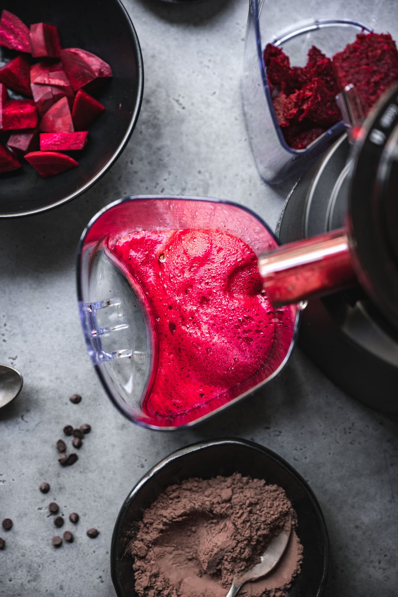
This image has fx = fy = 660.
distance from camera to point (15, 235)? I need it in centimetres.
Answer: 46.3 centimetres.
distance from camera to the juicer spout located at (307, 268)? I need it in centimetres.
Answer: 30.1 centimetres.
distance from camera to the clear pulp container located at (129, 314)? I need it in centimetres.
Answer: 39.9 centimetres.
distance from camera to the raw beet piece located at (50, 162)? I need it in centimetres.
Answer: 43.2 centimetres.
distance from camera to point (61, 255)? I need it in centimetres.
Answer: 46.2 centimetres.
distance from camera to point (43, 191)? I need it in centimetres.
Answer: 44.3 centimetres.
